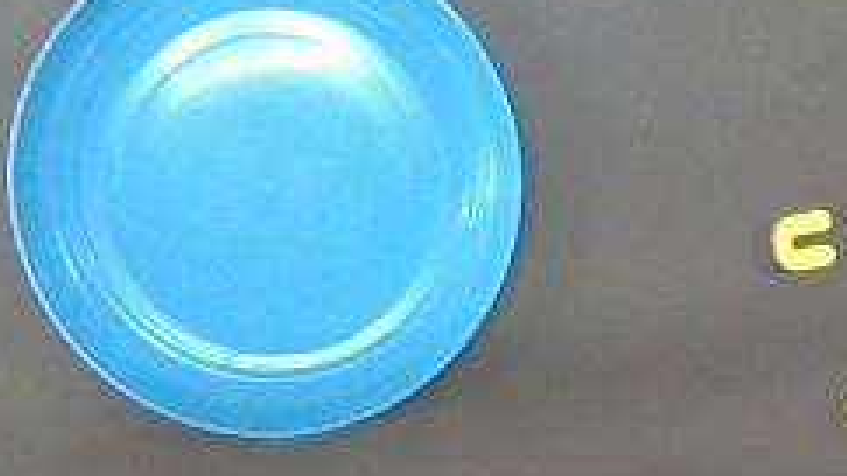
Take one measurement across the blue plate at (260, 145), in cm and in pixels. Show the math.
Real size ≈ 19.8 cm
Edges: (8, 180), (519, 180)
Size in pixels = 519 - 8 = 511 px
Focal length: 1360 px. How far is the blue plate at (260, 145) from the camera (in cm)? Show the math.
Distance from the camera = focal length · real size / size in pixels = 1360 · 19.8 / 511 = 52.7 cm
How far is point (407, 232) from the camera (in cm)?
54.0
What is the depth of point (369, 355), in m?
0.54
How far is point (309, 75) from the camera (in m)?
0.53
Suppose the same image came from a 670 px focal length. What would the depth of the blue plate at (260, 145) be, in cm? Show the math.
Distance from the camera = focal length · real size / size in pixels = 670 · 19.8 / 511 = 26.0 cm
